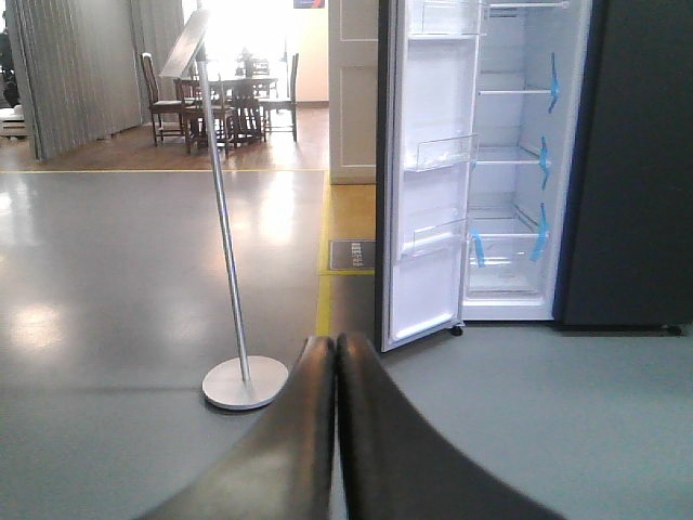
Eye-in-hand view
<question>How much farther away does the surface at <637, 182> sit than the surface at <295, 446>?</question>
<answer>5.5 ft.</answer>
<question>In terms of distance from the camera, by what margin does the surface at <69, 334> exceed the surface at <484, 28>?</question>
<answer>1.4 ft.</answer>
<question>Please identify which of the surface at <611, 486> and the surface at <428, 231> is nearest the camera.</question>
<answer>The surface at <611, 486>.</answer>
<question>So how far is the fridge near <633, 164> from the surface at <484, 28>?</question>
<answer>2.2 ft.</answer>
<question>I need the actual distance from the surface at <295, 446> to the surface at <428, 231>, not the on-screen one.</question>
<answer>5.4 ft.</answer>
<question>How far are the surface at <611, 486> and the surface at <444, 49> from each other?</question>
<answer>3.9 ft.</answer>
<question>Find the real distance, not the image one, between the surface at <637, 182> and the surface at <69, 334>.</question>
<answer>6.7 ft.</answer>
